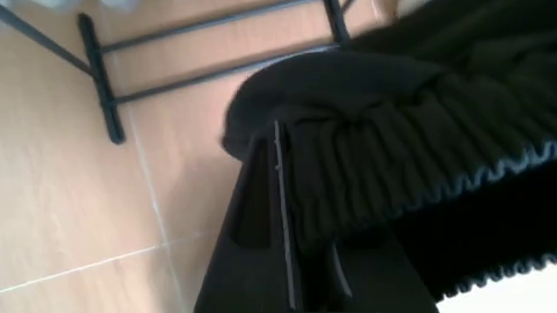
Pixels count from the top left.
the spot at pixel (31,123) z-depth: 1093 mm
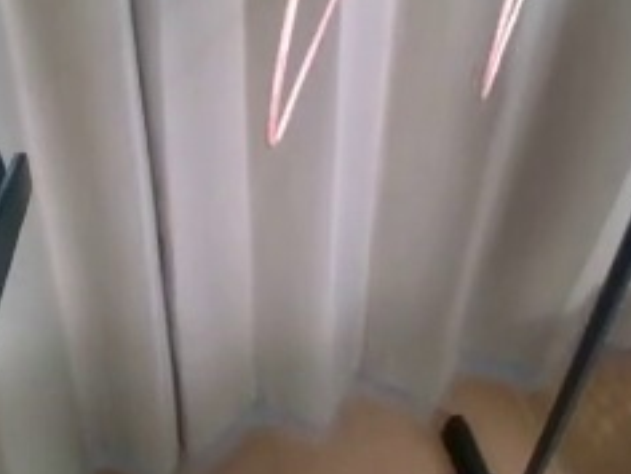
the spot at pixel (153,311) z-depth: 1047 mm
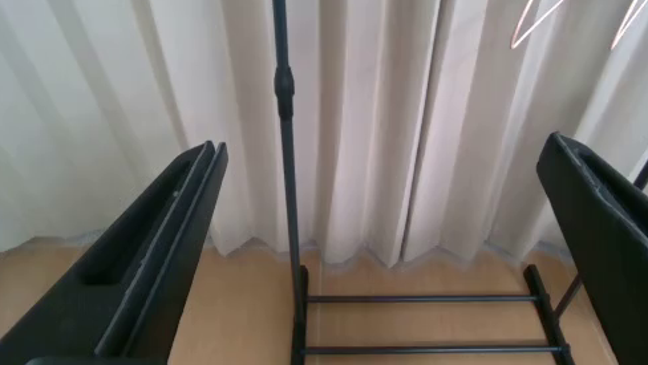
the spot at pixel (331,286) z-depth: 1406 mm
